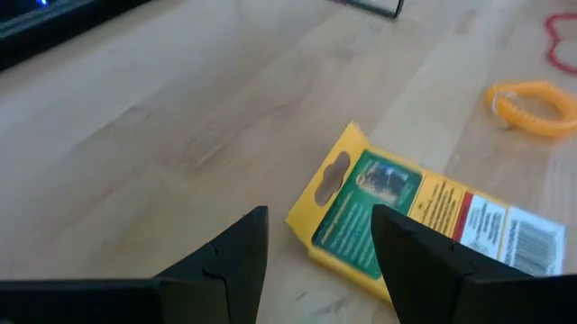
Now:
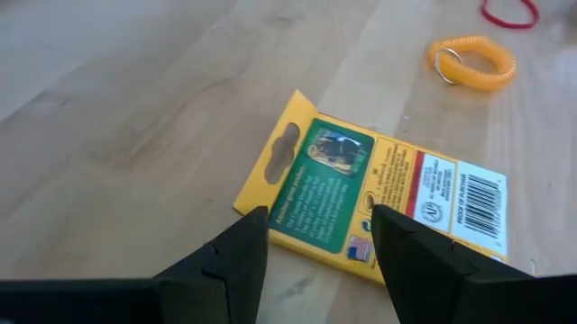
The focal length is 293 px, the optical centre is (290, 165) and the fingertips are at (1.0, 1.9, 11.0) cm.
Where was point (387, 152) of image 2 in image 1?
[434, 189]
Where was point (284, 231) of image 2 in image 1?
[327, 252]
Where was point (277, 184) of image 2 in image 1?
[324, 206]
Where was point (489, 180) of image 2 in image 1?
[543, 229]
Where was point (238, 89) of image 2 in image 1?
[297, 115]
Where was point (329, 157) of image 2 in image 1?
[376, 187]
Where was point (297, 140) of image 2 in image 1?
[347, 169]
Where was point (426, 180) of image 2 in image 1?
[473, 221]
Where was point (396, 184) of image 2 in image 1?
[440, 221]
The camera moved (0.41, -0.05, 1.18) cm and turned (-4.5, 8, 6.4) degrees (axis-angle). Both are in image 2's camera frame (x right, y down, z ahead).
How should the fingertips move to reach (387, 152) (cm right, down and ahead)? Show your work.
Same point in image 1: (434, 189)
Lens distortion: small
Corrected for the turn = (434, 189) rotated by (4.5, -8, -6.4) degrees = (386, 152)
Parallax in x = 386 - 387 = -1 px, too small to triangulate
Depth by eye ≈ 14.3 cm
Right of the camera = (x - centre x) · depth / focal length = (387 - 290) · 14.3 / 293 = 4.7 cm
Down from the camera = (y - centre y) · depth / focal length = (152 - 165) · 14.3 / 293 = -0.6 cm
From the fingertips = (right, down, depth) - fingertips = (4.7, -0.6, 14.3) - (1.0, 1.9, 11.0) = (3.7, -2.5, 3.3) cm
Between the fingers? no
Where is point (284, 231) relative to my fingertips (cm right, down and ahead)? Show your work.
Same point in image 1: (327, 252)
Lens distortion: small
Corrected for the turn = (327, 252) rotated by (4.5, -8, -6.4) degrees = (294, 225)
Parallax in x = 294 - 284 = 10 px
Pixels from centre = 294 - 290 = 4 px
Depth = (focal length · move right - pixels from centre · move ahead) / parallax = (293 · 0.41 - 4 · 1.18) / 10 = (120.13 - 4.72) / 10 = 115.41 / 10 = 11.5 cm
Right of the camera = (x - centre x) · depth / focal length = (284 - 290) · 11.5 / 293 = -0.2 cm
Down from the camera = (y - centre y) · depth / focal length = (231 - 165) · 11.5 / 293 = 2.6 cm
From the fingertips = (right, down, depth) - fingertips = (-0.2, 2.6, 11.5) - (1.0, 1.9, 11.0) = (-1.2, 0.7, 0.5) cm
Between the fingers? yes
